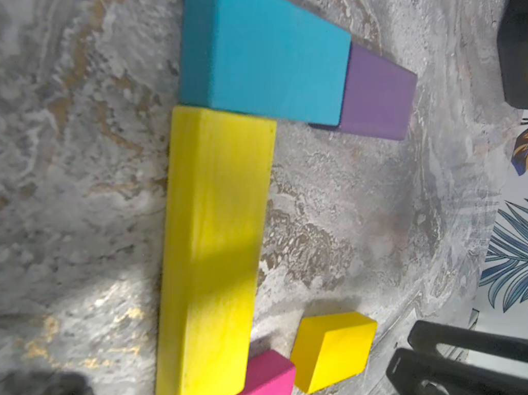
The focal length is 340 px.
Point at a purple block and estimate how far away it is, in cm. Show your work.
Position in the image: (378, 95)
Opposite edges: (357, 134), (391, 62)
Size in the image = √((391 − 357)² + (134 − 62)²) = 80 px
Actual size ≈ 3.2 cm
Depth = focal length × actual size ÷ size in the image = 340 × 3.2 ÷ 80 = 13.6 cm
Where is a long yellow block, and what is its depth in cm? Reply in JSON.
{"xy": [221, 148], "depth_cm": 9.0}
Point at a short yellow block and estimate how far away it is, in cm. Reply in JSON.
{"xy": [333, 340], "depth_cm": 16.4}
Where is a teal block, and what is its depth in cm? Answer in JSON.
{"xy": [265, 57], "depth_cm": 9.3}
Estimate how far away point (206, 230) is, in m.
0.094
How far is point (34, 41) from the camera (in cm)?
6.9
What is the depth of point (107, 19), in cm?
7.8
